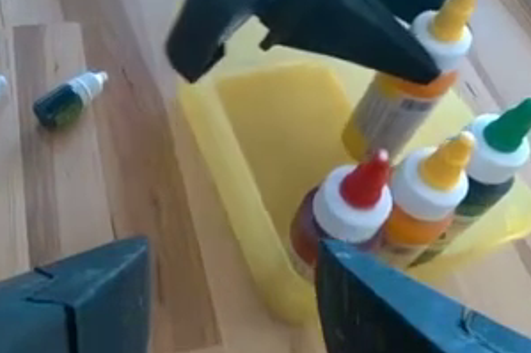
If you traced a finger across the picture starting from its left side, would it hit the orange bottle at pixel [430, 178] after the small red bottle at pixel [347, 206]?
1. yes
2. no
Answer: 1. yes
Which way would a fan aimed from the orange bottle at pixel [430, 178] at the small red bottle at pixel [347, 206] push the air, left or right as seen by the camera?
1. right
2. left
Answer: 2. left
